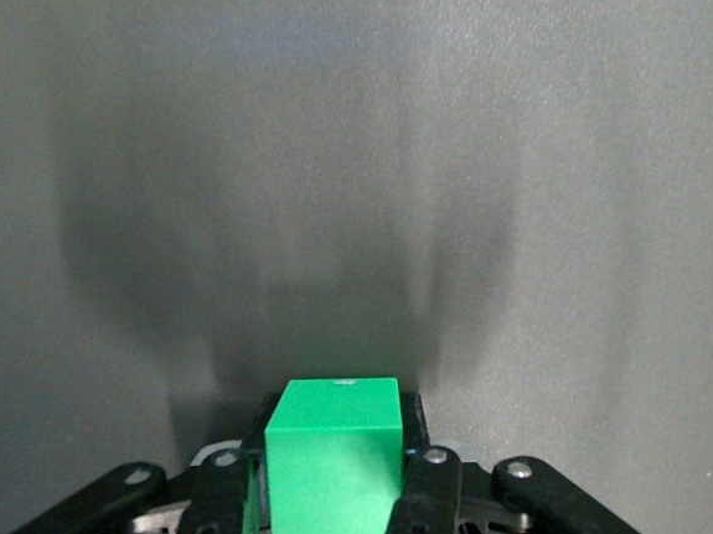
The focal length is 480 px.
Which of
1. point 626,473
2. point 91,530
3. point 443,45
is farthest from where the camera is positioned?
point 626,473

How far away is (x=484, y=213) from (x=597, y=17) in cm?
6.3

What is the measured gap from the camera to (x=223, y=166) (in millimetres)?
149

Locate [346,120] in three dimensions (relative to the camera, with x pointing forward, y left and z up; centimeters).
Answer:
(14.3, 0.3, 4.4)

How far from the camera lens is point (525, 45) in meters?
0.135

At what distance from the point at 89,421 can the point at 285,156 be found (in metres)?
0.115

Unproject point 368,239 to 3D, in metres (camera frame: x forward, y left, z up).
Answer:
(0.150, -0.004, 0.009)

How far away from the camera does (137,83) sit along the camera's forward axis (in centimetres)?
14.5

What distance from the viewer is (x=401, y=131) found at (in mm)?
142

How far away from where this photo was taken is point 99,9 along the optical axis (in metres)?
0.141

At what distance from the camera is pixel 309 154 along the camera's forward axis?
0.479 ft

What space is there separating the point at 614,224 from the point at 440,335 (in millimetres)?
63

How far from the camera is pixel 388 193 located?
0.481ft

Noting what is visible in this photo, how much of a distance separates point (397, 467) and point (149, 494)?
0.060 meters

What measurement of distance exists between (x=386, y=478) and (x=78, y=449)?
114 mm

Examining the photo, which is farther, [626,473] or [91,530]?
[626,473]

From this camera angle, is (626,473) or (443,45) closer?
(443,45)

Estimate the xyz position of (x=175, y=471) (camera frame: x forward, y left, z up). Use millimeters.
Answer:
(171, 64, -72)

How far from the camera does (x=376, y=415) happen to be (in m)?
0.134

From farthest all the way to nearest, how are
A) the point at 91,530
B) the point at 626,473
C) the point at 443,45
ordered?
the point at 626,473
the point at 443,45
the point at 91,530

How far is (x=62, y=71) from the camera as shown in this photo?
14.6cm

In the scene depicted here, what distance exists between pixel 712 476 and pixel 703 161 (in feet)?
0.345
